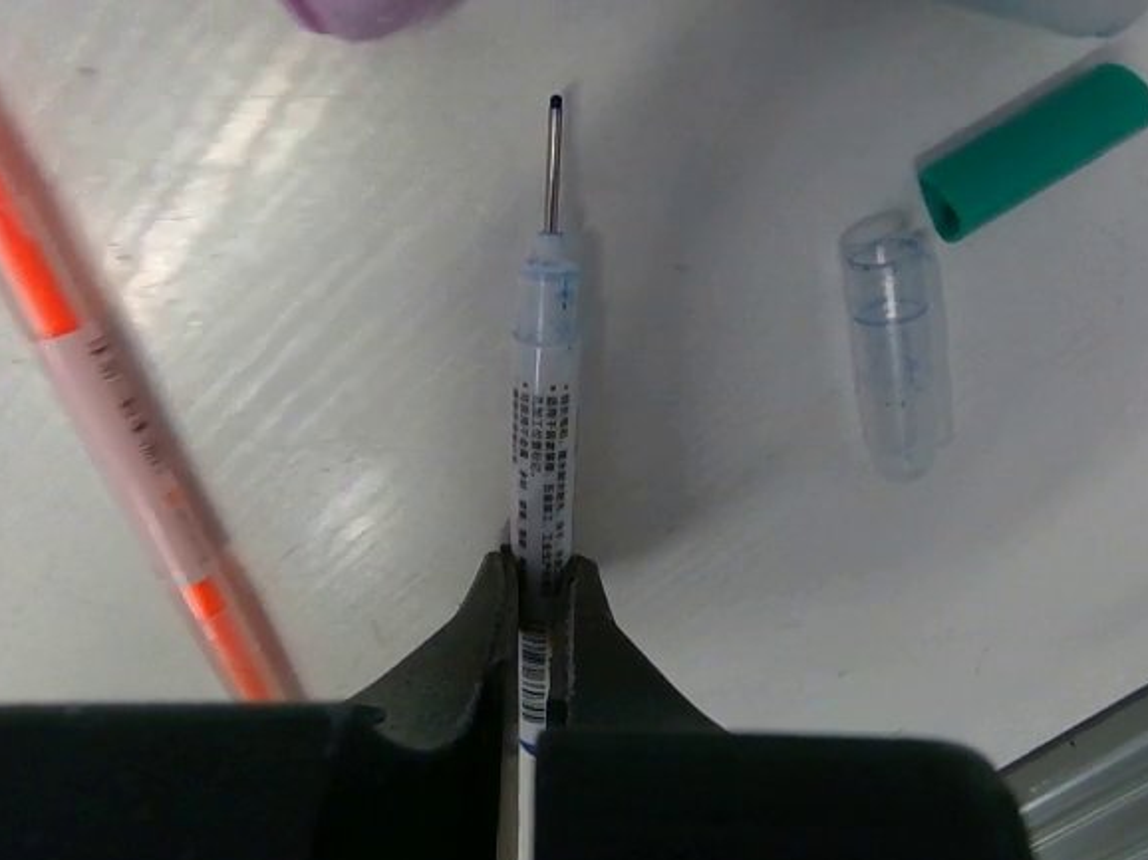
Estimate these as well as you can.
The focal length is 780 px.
the teal cap grasp width:
11 millimeters
the whitish pen at x=547, y=378 depth value:
124 millimeters
distance between the orange pen at x=88, y=398 and the teal cap at x=1033, y=149:
153 millimeters
